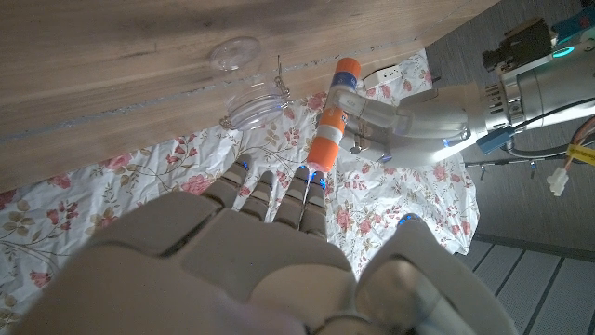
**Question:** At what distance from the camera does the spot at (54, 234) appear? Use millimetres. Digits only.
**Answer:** 450

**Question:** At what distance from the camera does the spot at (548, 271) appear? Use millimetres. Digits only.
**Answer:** 1506

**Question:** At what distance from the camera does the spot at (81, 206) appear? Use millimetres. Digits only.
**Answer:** 467

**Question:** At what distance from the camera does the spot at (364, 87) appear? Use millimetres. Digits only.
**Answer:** 839

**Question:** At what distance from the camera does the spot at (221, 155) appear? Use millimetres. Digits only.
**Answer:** 595

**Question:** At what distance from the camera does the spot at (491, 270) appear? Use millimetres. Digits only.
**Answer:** 1704

